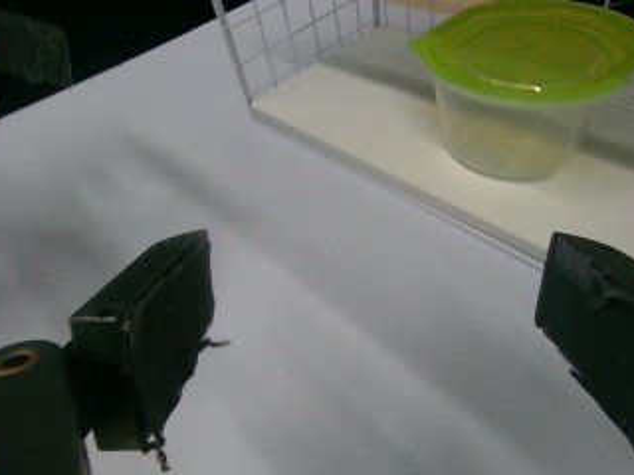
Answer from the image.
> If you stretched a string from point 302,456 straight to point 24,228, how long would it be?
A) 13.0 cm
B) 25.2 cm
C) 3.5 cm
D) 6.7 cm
B
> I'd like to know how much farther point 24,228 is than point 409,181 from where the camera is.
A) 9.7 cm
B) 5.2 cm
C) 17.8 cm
B
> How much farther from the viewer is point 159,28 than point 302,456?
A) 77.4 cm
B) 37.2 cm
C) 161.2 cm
B
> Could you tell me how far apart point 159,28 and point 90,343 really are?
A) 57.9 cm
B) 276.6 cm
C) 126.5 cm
A
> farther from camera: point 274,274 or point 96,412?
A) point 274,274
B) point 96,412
A
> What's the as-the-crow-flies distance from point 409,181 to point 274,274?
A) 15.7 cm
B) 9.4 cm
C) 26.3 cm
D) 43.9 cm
B
